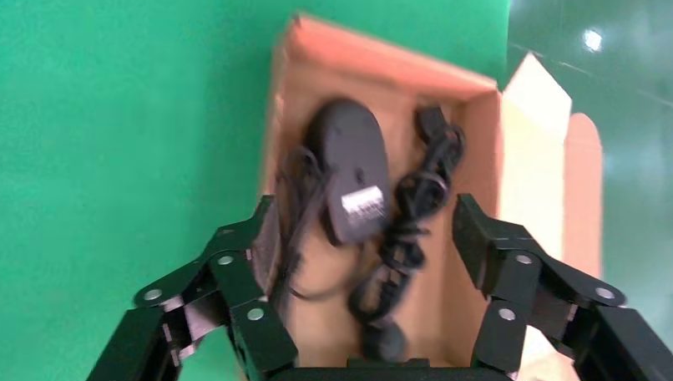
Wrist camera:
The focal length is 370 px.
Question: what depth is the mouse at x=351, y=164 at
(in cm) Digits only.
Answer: 25.8

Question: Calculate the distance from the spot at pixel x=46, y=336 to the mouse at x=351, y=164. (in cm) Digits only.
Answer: 20.2

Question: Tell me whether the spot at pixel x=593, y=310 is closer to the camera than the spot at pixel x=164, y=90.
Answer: Yes.

